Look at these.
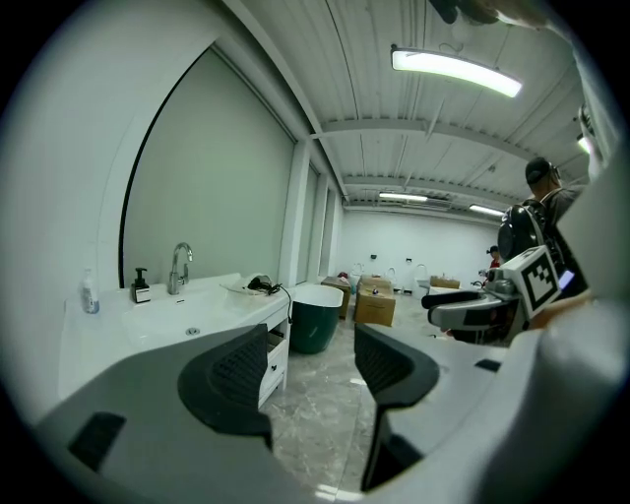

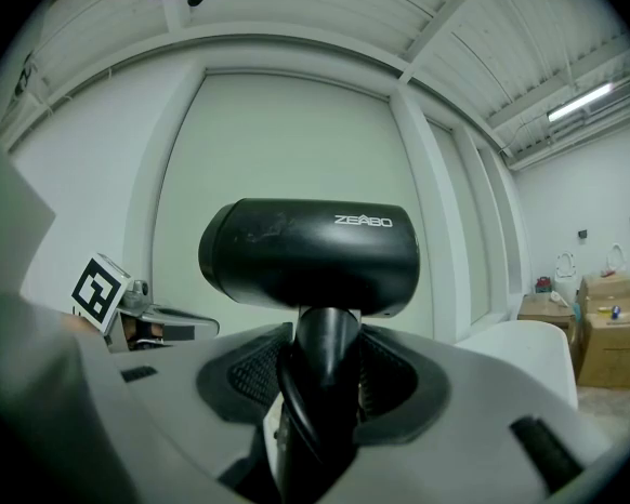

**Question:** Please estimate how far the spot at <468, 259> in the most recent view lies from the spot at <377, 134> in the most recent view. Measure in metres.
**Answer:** about 1.335 m

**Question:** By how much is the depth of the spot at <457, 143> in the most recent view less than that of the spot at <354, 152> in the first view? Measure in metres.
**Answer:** 1.141 m

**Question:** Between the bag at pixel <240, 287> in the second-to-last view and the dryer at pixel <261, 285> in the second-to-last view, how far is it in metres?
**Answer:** about 0.138 m

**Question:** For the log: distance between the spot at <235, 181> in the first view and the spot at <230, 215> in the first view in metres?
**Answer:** about 0.292 m

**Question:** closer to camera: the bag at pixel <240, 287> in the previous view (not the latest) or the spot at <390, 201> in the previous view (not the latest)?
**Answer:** the bag at pixel <240, 287> in the previous view (not the latest)

